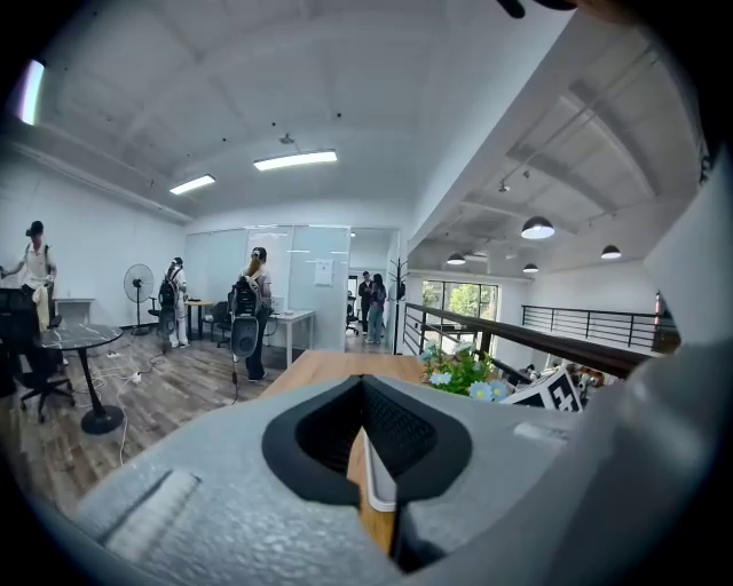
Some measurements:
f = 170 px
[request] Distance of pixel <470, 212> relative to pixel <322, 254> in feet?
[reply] 12.8 ft
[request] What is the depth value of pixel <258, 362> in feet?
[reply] 6.8 ft
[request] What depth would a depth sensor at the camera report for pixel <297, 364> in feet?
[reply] 2.6 ft
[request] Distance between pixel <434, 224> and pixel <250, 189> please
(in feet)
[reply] 12.8 ft
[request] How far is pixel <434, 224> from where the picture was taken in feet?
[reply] 7.2 ft
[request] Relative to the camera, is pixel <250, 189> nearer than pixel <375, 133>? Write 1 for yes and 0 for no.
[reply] 0
